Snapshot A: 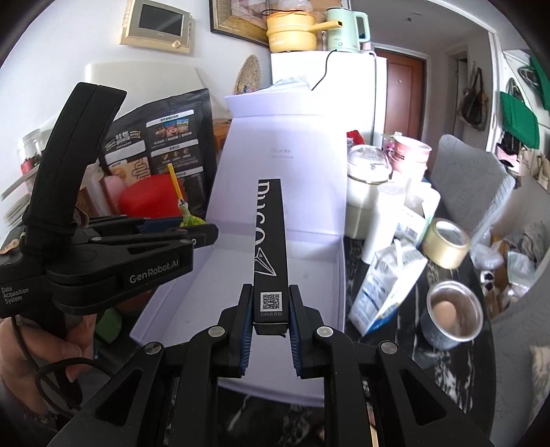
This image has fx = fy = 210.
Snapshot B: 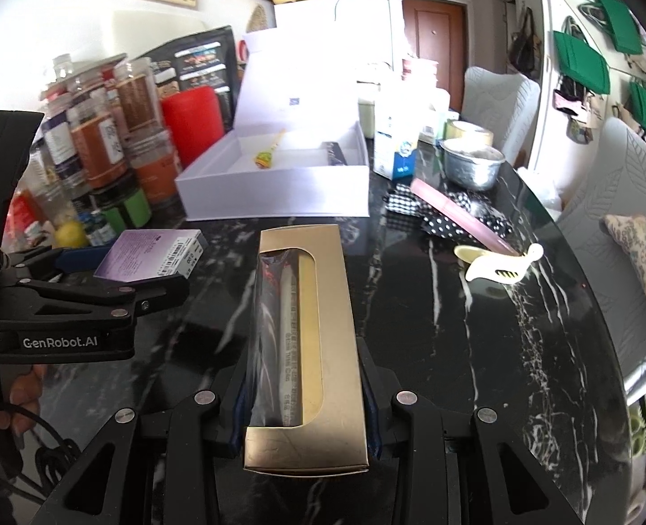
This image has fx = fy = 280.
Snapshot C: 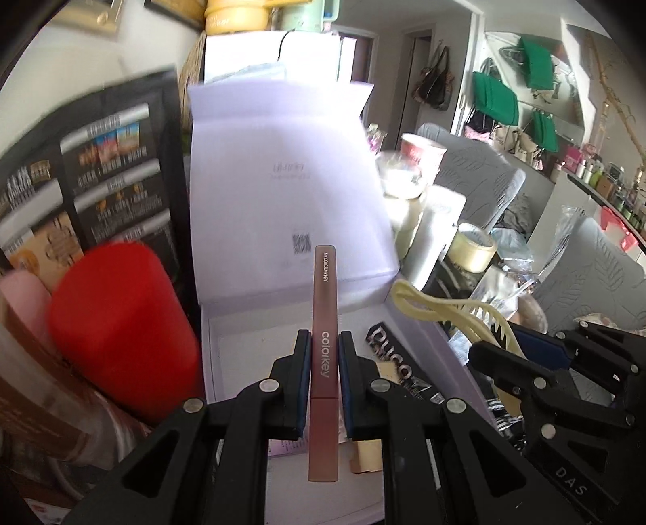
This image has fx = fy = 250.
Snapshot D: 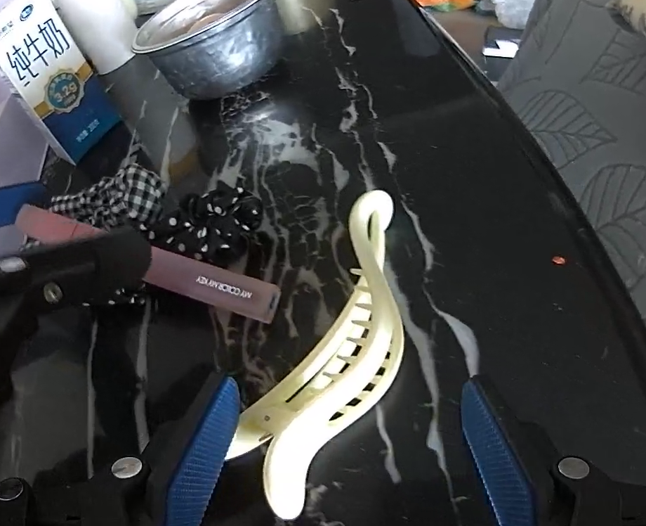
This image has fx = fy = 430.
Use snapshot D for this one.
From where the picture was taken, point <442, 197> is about 17.0 centimeters away.
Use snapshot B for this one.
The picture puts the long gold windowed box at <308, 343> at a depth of 9.3 centimeters.
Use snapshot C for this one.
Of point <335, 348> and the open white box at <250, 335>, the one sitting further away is the open white box at <250, 335>.
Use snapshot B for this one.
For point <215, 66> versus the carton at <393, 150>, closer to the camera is the carton at <393, 150>.
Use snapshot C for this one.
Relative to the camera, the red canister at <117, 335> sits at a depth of 9.7 centimeters.
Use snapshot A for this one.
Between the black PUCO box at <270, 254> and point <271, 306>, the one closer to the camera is point <271, 306>.
